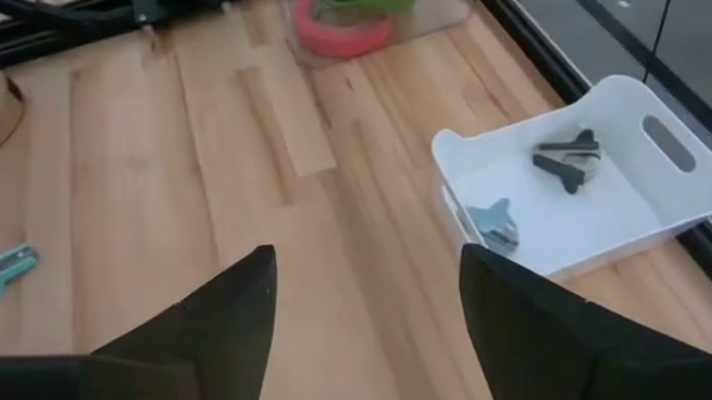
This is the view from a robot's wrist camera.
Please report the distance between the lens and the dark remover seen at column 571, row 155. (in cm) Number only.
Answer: 42.8
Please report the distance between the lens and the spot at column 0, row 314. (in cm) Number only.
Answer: 39.2
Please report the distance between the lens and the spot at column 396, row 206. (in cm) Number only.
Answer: 43.3
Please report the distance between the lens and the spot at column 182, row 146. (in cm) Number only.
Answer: 47.8
